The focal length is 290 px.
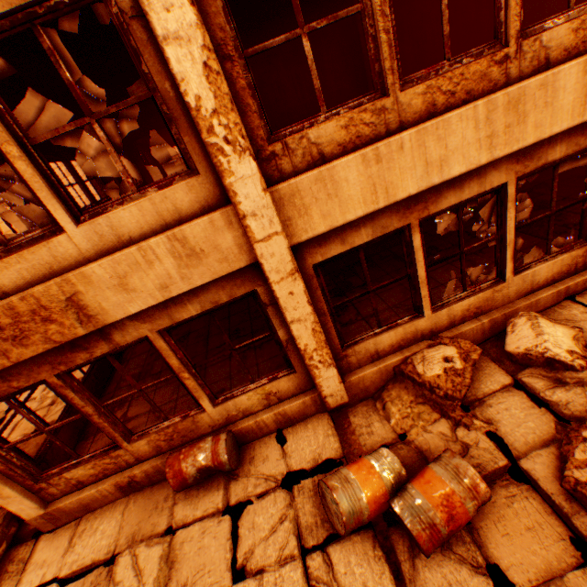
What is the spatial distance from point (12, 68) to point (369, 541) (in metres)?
8.07

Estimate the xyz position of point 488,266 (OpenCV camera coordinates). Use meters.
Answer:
(3.78, -0.52, 5.69)

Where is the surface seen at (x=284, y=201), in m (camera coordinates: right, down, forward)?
(-0.10, -1.01, 3.20)

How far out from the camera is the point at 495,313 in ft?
15.4

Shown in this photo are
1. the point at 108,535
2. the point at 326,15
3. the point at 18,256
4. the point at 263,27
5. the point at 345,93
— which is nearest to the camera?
the point at 18,256

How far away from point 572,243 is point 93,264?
6676mm

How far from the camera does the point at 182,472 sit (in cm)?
408

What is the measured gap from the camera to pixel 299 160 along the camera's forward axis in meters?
3.17

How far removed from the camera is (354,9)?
2.76 meters

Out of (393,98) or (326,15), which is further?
(326,15)

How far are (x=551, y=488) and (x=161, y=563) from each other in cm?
454

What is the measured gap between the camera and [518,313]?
436cm

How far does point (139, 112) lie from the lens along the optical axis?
10.5 metres

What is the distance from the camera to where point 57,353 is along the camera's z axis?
3.57 metres

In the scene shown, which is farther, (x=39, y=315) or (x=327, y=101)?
(x=327, y=101)

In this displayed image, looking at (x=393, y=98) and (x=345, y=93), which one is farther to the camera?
(x=345, y=93)

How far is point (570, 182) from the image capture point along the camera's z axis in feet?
23.8

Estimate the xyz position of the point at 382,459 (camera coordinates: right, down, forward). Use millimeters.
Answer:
(1012, 1903, 3355)

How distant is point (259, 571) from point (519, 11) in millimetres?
6540

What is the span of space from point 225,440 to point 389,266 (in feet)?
16.6

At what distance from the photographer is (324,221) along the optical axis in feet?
11.1

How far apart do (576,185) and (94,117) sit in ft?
31.8

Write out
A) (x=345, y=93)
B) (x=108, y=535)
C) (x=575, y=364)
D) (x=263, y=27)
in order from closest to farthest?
(x=575, y=364), (x=108, y=535), (x=263, y=27), (x=345, y=93)
